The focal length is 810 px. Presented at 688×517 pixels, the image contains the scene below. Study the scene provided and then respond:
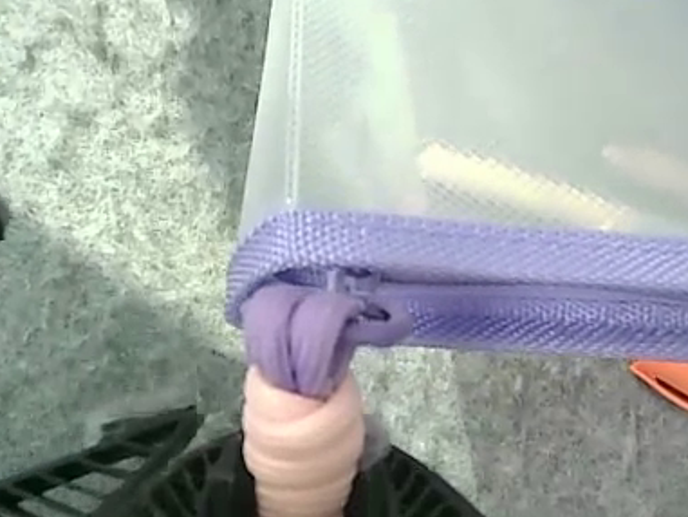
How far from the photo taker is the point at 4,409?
0.896ft

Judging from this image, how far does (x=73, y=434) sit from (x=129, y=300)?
1.91 inches

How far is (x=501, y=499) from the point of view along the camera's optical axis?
0.26 metres

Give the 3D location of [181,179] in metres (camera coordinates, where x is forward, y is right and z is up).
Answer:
(0.277, -0.054, 0.026)

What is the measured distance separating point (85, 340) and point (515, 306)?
17.3 cm

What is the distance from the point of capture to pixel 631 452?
0.26 metres

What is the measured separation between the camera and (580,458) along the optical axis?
26.3 centimetres

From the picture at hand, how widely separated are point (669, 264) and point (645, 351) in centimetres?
2.4

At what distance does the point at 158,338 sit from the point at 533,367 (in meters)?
0.13

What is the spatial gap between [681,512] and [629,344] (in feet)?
0.45

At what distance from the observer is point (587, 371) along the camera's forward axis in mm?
266

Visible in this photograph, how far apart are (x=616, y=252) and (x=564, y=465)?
145mm

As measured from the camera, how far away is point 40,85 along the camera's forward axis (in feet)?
0.92

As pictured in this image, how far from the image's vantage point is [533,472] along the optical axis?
263mm

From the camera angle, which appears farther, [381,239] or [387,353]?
[387,353]

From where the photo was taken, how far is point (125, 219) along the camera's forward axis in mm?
277

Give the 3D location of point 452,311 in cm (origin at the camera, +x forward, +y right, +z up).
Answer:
(14.9, 2.0, -1.0)

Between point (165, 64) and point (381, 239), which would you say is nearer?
point (381, 239)

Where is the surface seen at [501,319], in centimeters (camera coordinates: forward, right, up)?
(15.0, 2.9, -1.1)

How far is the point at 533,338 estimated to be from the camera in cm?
15.2

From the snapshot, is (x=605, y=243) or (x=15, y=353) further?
(x=15, y=353)
